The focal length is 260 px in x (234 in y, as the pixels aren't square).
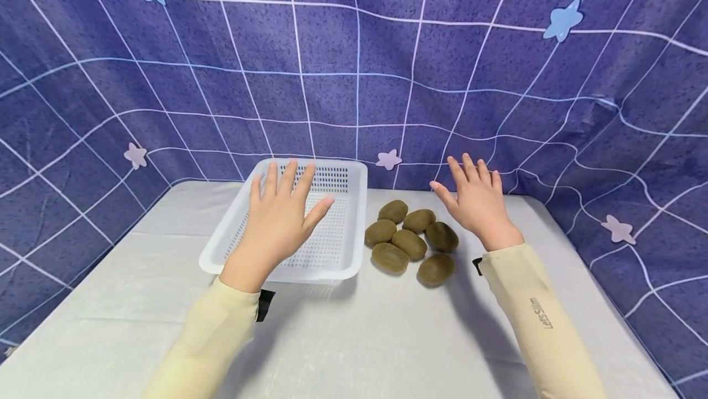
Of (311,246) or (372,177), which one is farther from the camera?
(372,177)

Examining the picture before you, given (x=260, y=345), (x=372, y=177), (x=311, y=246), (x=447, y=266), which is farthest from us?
(x=372, y=177)

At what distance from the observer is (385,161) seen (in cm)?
63.4

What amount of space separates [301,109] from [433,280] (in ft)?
1.477

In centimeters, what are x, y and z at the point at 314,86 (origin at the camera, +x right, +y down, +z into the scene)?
(-8.6, -23.3, 49.3)

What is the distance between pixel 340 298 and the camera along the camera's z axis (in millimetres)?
484

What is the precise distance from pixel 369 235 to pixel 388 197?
16.4 cm

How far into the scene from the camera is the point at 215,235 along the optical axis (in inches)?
17.63

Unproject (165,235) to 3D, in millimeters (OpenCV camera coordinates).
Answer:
(-436, 88, 588)

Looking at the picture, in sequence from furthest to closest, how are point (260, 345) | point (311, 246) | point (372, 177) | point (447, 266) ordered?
point (372, 177), point (311, 246), point (447, 266), point (260, 345)

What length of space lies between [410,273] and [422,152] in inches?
11.98

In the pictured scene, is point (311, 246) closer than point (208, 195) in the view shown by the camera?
Yes

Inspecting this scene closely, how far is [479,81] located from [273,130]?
425 millimetres

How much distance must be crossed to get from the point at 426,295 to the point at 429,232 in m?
0.143

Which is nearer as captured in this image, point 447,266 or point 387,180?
point 447,266

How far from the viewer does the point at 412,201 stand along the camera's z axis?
686mm

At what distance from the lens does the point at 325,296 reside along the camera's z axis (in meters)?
0.483

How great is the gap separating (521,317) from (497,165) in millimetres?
405

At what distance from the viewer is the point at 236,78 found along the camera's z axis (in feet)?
1.593

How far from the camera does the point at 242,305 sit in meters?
0.265

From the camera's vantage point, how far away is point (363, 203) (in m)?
0.547

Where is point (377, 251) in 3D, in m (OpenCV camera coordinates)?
(0.033, 0.115, 0.523)

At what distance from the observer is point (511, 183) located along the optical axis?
67.8 centimetres
